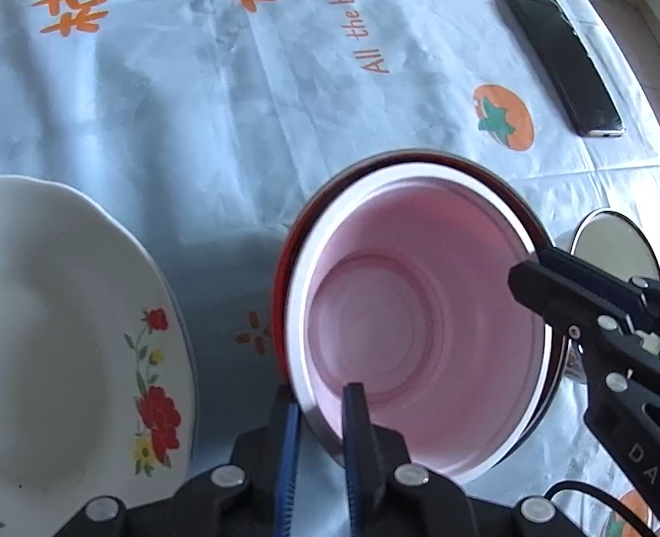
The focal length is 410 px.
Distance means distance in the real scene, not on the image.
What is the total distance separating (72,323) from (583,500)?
0.33 metres

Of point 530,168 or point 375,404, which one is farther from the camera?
point 530,168

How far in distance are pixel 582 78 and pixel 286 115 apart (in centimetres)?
26.6

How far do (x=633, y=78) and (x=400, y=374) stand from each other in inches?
16.60

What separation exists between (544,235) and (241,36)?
20.0cm

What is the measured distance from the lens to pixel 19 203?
0.13 metres

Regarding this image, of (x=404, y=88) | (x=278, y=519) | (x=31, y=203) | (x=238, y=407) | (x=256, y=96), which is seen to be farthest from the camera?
(x=404, y=88)

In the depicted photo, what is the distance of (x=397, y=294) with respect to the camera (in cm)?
17.5

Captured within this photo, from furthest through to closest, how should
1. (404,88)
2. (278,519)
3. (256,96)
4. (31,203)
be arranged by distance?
(404,88), (256,96), (31,203), (278,519)

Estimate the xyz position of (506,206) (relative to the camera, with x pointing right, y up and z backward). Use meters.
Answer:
(0.072, 0.026, -0.155)

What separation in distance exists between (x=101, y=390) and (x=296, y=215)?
0.12 meters

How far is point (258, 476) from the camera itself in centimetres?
7.8

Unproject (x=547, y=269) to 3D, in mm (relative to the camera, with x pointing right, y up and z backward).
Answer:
(90, 1, -153)

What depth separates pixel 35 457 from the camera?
135 mm

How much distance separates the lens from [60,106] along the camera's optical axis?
181mm

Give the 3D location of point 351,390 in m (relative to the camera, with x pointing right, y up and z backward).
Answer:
(0.006, -0.035, -0.113)

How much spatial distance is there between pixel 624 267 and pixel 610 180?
90 mm

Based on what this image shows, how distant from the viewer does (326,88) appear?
0.22 metres

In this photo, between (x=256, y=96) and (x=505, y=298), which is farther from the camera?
(x=256, y=96)

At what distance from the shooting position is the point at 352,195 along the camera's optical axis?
132 mm

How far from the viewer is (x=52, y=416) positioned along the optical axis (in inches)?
5.56

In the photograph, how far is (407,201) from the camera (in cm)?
15.4
